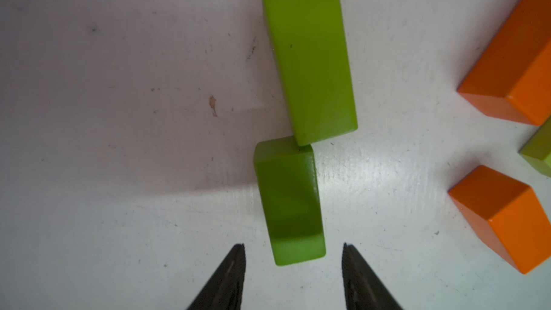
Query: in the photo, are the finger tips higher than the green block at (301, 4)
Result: No.
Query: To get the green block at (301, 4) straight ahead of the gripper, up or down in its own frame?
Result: Move up.
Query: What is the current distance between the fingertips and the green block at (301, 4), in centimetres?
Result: Estimated at 10.2 centimetres.
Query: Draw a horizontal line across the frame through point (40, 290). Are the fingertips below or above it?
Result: The fingertips appear above point (40, 290) in the frame.
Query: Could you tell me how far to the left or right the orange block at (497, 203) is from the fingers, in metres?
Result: 0.121 metres right.
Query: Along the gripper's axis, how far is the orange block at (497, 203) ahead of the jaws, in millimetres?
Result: The orange block at (497, 203) is 28 millimetres ahead.
